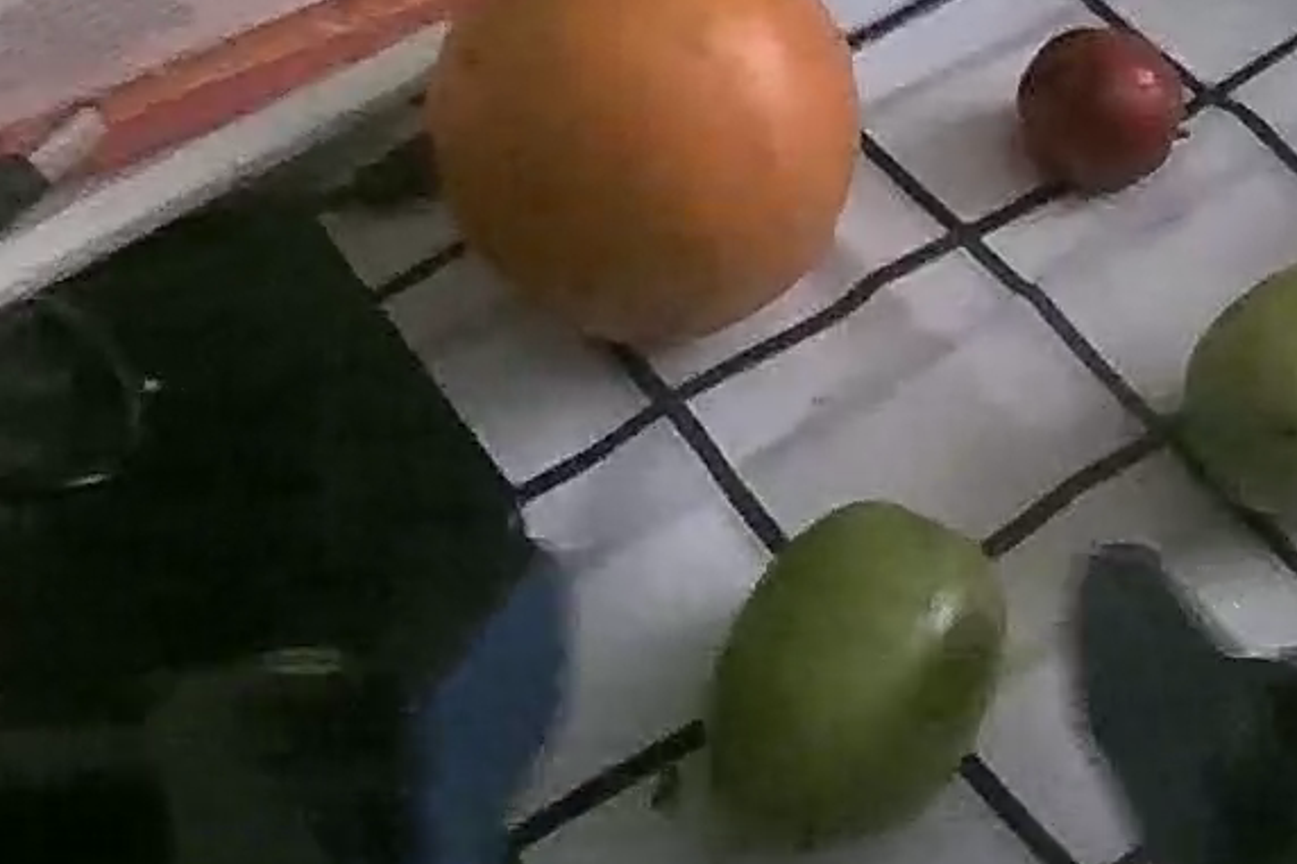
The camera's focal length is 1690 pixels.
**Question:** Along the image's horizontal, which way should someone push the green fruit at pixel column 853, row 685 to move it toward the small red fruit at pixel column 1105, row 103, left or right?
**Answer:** right

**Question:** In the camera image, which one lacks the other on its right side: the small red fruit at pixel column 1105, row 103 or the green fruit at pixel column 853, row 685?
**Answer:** the small red fruit

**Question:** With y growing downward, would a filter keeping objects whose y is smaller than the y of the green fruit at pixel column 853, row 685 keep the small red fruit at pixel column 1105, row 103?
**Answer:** yes

